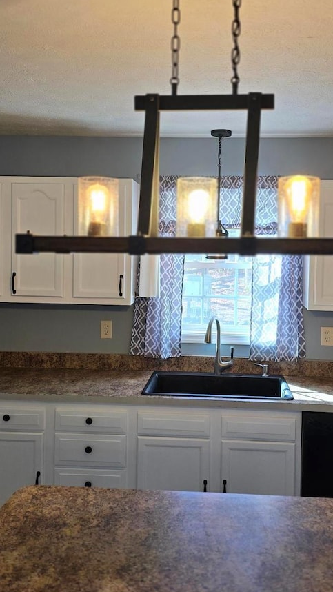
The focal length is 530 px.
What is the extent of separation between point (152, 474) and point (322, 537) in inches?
61.9

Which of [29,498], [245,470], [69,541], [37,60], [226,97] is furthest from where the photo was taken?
[245,470]

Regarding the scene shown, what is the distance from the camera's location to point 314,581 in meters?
1.31

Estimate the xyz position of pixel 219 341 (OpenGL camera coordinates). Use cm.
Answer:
(34, -28, -334)

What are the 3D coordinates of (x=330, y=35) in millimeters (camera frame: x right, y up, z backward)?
(571, 906, -1770)

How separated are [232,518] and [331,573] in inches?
13.9

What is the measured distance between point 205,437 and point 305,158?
1853 millimetres

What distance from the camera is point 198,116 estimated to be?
9.52ft

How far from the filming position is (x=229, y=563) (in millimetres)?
1398

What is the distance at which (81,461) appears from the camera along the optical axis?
3.01m

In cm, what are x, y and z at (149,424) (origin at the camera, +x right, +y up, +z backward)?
(-9, -71, -296)

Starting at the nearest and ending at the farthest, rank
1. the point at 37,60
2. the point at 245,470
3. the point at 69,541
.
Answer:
the point at 69,541 < the point at 37,60 < the point at 245,470

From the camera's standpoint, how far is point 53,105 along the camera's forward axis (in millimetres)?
2776

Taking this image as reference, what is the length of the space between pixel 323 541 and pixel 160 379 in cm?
201

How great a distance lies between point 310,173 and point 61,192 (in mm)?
1592

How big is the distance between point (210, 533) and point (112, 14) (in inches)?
63.5

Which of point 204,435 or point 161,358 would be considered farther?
point 161,358

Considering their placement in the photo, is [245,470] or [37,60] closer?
[37,60]

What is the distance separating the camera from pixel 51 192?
3204mm

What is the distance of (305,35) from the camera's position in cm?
178

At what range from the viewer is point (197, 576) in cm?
134

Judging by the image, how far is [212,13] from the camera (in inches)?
64.4
